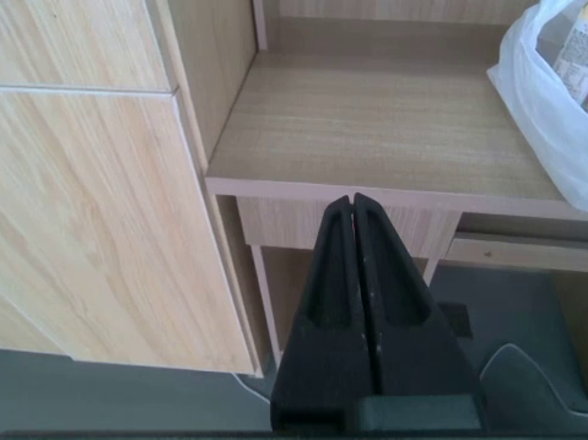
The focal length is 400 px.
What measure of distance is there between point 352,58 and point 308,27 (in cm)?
13.1

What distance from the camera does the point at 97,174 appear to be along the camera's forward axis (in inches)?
20.30

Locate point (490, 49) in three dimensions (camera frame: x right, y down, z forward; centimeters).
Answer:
(34.4, -29.7, 69.0)

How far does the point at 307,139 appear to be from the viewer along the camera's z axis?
0.544 m

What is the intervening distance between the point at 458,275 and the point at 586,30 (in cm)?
86.2

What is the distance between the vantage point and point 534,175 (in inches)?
19.35

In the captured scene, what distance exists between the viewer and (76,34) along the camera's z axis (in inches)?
15.26

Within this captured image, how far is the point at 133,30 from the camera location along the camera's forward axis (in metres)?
0.377

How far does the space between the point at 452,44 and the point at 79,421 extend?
44.53 inches

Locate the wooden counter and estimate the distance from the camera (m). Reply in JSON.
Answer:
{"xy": [361, 120], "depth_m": 0.568}

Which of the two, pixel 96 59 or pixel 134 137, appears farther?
pixel 134 137

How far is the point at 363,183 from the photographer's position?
48.6 centimetres

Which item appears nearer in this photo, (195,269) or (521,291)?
(195,269)

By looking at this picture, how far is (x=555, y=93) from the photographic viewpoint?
0.431m

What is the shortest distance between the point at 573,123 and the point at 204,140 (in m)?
0.409

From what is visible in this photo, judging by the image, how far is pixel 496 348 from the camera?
42.88 inches

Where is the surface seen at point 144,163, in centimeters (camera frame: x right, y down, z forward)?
(-17.6, -6.7, 49.5)
